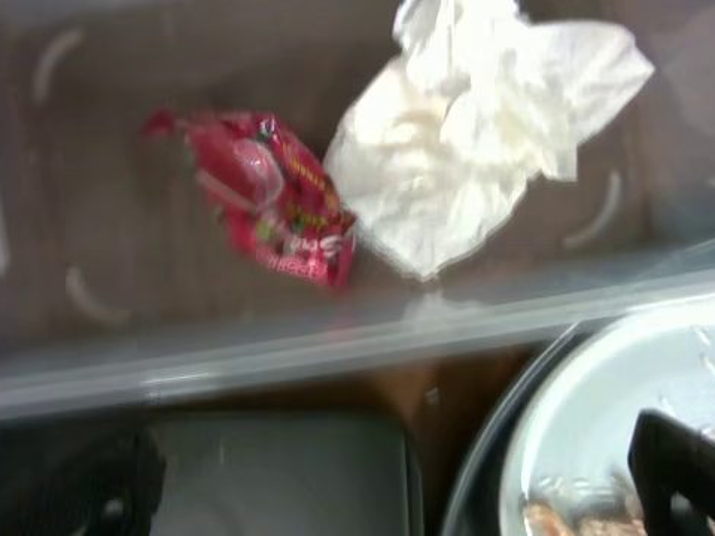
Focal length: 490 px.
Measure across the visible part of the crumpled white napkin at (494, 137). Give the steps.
Real size ~ 9.0 cm
Endpoints: (391, 62), (552, 179)
Apparent size = sqrt((552 - 391)**2 + (179 - 62)**2) = 199 px
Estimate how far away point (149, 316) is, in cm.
24.7
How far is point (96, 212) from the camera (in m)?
0.25
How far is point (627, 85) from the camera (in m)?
0.20
